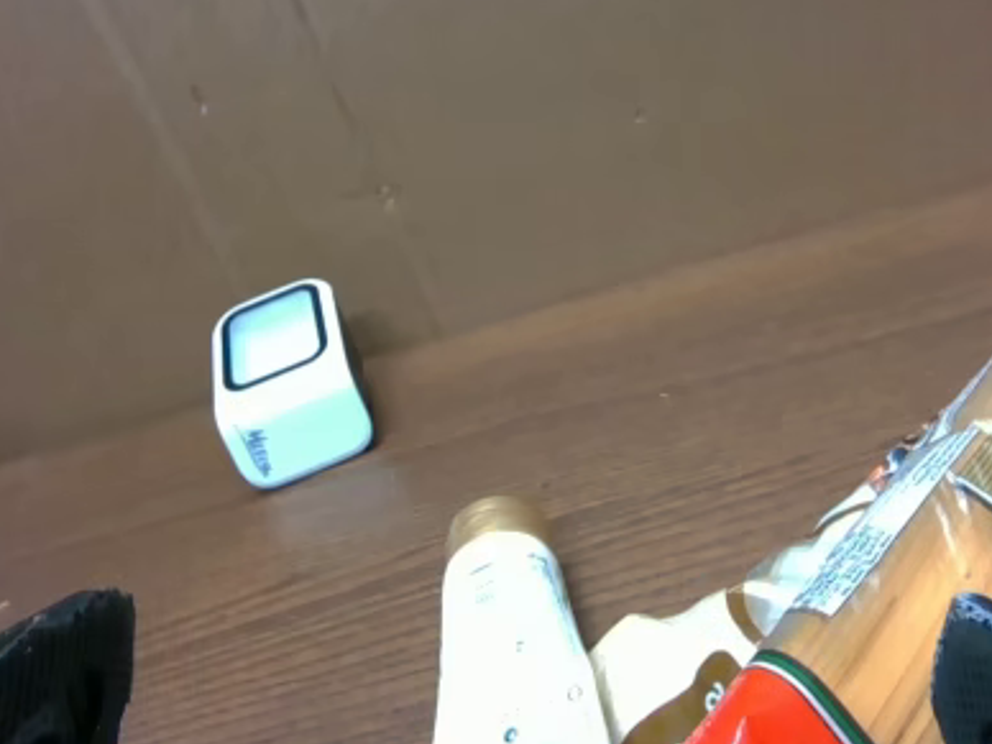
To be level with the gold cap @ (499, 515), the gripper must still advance 21.8 centimeters.
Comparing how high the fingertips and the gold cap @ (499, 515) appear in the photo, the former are lower.
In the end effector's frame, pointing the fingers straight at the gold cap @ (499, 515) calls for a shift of 1.4 centimeters left and 14.5 centimeters down.
